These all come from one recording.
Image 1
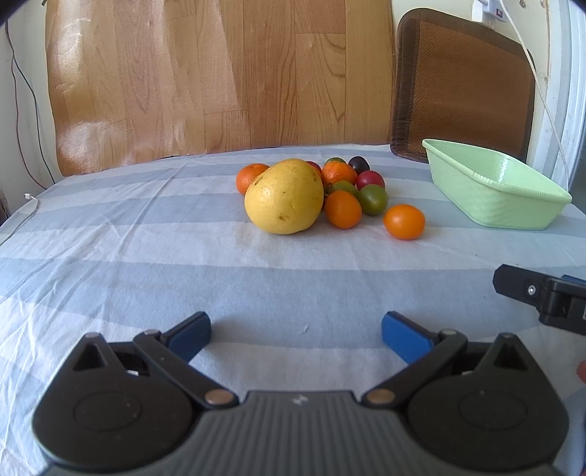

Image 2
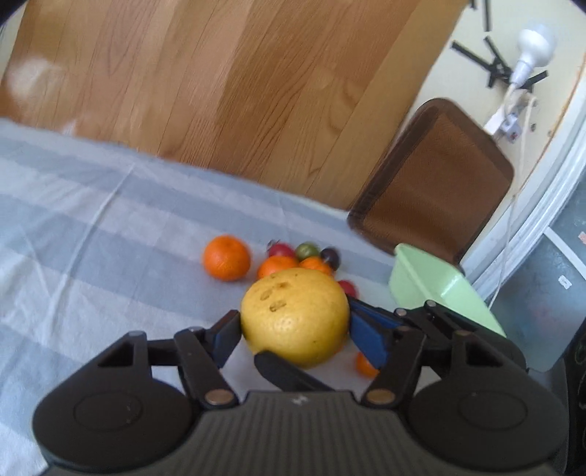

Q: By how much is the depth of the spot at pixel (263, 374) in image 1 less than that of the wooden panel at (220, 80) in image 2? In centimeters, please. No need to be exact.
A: 20
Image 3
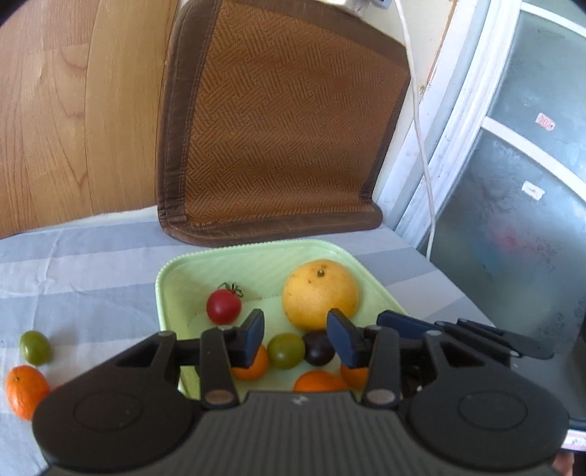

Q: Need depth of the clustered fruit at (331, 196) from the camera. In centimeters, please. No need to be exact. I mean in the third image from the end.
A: 22
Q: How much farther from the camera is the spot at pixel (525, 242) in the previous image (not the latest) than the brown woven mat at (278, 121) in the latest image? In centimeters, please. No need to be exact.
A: 20
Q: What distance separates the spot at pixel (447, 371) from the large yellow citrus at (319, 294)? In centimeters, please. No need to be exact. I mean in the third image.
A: 14
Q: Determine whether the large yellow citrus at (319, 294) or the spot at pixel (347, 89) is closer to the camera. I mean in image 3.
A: large yellow citrus at (319, 294)
